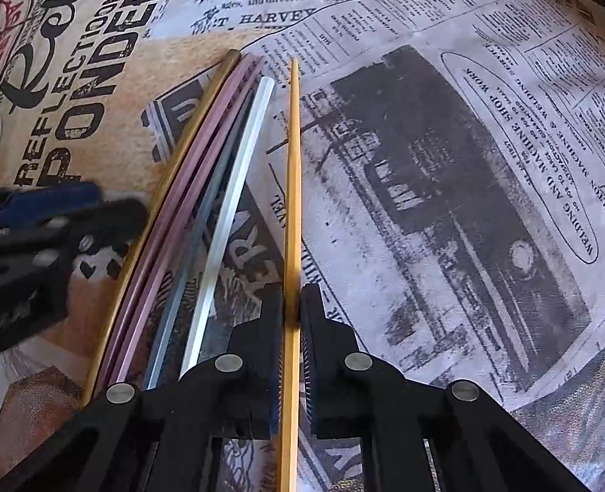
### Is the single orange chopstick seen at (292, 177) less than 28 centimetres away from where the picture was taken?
yes

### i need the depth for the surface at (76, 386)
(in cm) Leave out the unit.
13.5

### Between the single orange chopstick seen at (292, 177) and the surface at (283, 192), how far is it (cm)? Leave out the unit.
1.2

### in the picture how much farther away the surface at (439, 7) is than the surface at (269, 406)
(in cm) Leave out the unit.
9.9

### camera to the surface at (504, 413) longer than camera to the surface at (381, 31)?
no

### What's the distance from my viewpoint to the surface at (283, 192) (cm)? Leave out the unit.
14.7

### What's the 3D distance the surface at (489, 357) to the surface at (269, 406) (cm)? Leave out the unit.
10.0

